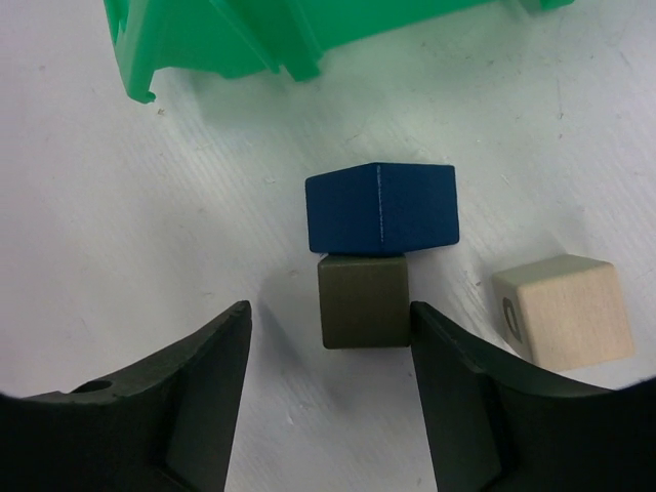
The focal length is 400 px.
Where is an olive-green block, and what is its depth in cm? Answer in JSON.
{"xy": [364, 299], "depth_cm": 13.1}
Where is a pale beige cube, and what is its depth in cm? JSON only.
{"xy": [563, 311], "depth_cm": 12.5}
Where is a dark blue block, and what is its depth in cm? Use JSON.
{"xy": [379, 208], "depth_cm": 13.1}
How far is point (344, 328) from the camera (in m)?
0.13
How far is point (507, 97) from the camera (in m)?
0.15
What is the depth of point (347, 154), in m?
0.16
